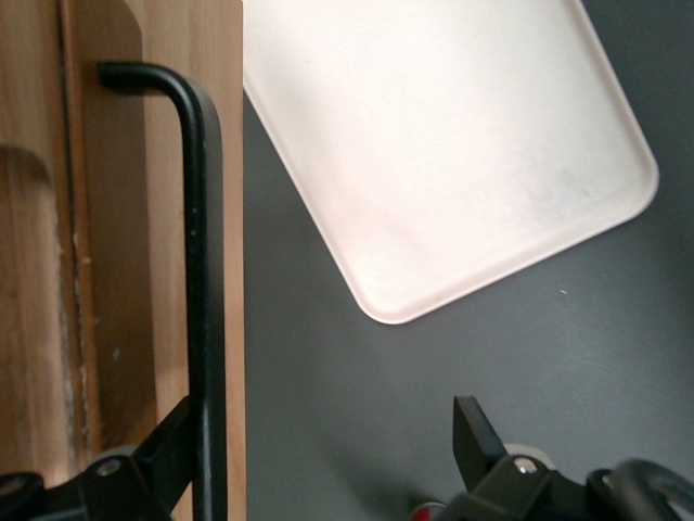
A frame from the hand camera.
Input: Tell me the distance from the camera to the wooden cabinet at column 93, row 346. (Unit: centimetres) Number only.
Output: 12.4
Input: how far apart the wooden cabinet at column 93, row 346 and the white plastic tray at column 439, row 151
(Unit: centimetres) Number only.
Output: 31.4
